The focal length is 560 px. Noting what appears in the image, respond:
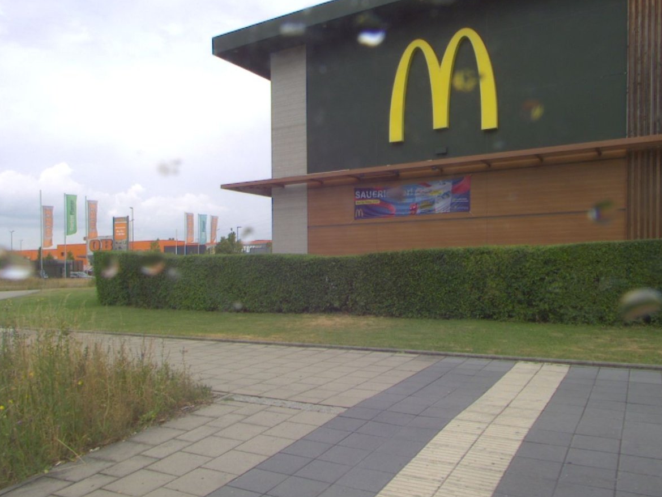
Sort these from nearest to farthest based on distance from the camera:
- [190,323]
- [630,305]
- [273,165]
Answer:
1. [630,305]
2. [190,323]
3. [273,165]

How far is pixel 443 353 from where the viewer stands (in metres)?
7.38

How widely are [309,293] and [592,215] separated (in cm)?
819

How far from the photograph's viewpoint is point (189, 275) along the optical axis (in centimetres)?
1485

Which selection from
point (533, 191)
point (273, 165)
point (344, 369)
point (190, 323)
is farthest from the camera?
point (273, 165)

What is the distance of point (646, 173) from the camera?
48.8ft

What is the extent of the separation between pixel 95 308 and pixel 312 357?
10.6 metres

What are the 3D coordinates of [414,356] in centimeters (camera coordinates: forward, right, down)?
(743, 111, 139)

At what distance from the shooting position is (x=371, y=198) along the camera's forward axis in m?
18.8

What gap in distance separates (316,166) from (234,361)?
13350 millimetres

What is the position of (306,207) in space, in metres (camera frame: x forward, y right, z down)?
(20.11, -0.90, -1.43)

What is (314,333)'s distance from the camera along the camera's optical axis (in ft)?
31.5

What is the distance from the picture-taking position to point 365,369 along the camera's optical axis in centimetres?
669

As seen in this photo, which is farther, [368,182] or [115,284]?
[368,182]

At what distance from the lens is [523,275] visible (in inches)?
410

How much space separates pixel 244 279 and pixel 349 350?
20.6 feet

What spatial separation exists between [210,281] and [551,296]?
8256 millimetres

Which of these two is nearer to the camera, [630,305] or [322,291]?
[630,305]

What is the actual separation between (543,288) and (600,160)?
22.4 ft

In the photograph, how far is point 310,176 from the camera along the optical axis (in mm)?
18840

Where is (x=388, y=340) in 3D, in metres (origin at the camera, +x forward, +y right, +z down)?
(8.66, 0.89, 1.38)

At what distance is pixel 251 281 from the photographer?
13.7 m

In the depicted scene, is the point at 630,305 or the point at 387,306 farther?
the point at 387,306
